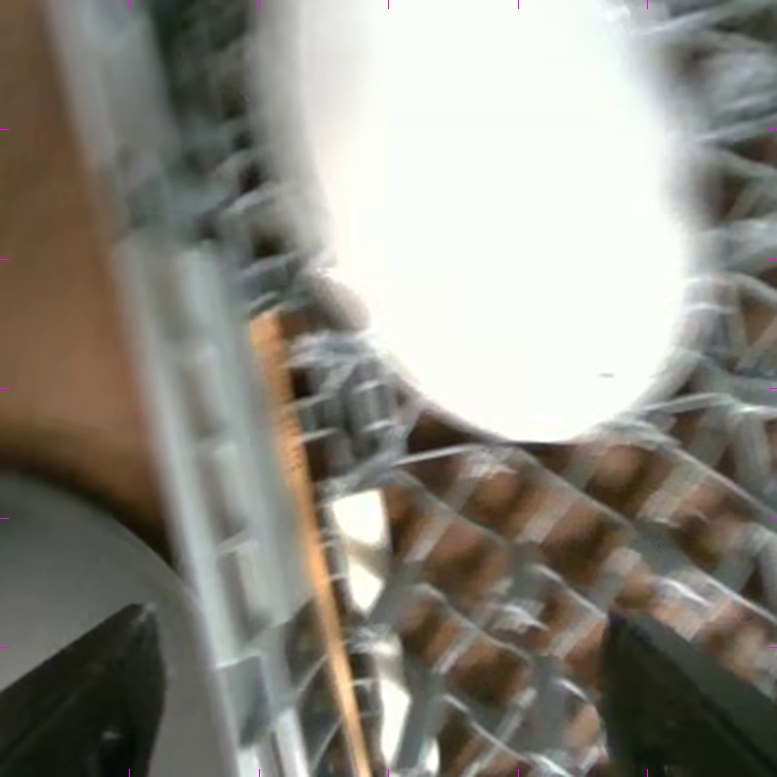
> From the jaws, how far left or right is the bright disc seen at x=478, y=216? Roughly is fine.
To be in line with the bright disc seen at x=478, y=216, the fingertips should slide 2 cm to the right.
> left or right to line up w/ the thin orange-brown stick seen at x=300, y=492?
From the hand's current position, the thin orange-brown stick seen at x=300, y=492 is to the left.
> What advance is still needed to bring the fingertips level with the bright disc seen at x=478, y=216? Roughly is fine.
In the gripper's forward direction, the gap from the tips to the bright disc seen at x=478, y=216 measures 11 cm.
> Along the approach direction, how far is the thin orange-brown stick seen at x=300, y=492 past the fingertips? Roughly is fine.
Along the tool axis, the thin orange-brown stick seen at x=300, y=492 sits beyond the tool tip by 21 cm.
